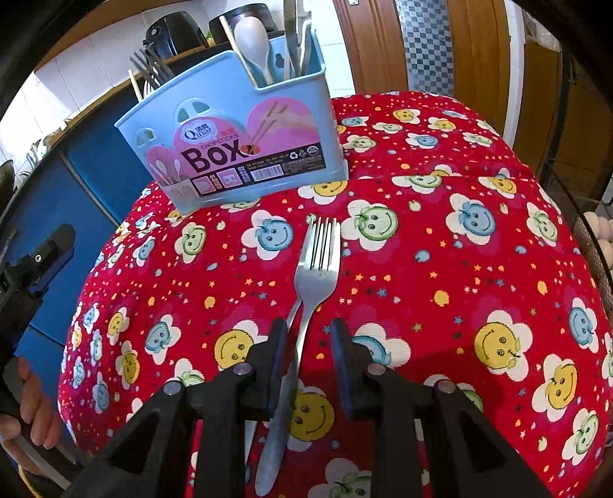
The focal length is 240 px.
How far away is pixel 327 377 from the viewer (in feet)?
0.352

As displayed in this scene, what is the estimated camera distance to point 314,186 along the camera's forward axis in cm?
17.8

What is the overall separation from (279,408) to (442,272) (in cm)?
11.6

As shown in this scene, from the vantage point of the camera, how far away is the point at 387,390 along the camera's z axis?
0.216ft

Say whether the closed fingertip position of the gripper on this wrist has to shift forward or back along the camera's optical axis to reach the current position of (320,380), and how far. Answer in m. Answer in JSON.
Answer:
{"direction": "back", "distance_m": 0.022}

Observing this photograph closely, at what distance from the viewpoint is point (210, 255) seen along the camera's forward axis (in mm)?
174

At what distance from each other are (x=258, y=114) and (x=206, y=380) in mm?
176

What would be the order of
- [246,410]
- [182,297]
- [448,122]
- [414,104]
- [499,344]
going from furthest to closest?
1. [414,104]
2. [448,122]
3. [182,297]
4. [499,344]
5. [246,410]

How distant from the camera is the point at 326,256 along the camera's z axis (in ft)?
0.489

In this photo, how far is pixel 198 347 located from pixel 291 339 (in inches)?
2.50

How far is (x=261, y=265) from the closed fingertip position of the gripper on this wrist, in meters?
0.058

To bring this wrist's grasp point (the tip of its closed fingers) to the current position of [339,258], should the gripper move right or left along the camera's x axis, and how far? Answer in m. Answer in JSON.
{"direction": "right", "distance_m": 0.019}

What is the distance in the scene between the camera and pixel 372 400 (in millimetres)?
67

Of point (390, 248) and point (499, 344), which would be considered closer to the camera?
point (499, 344)

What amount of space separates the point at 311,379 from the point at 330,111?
0.172 m

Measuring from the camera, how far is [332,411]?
0.097 metres

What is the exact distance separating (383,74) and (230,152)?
4.030ft

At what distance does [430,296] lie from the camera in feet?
0.379

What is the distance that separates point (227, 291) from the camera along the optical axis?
0.504 feet

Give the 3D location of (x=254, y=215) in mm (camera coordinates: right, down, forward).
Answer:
(-41, -39, 176)

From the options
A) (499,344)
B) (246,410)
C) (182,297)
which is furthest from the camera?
(182,297)

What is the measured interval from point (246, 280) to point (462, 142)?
0.878 ft

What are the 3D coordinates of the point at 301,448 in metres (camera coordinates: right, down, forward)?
(-0.003, 0.088, 0.089)

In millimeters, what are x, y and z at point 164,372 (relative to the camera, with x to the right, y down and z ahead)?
(-98, 73, 128)

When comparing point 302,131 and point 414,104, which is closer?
point 302,131

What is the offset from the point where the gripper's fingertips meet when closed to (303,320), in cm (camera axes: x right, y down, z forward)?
(-0.3, -0.6, 0.1)
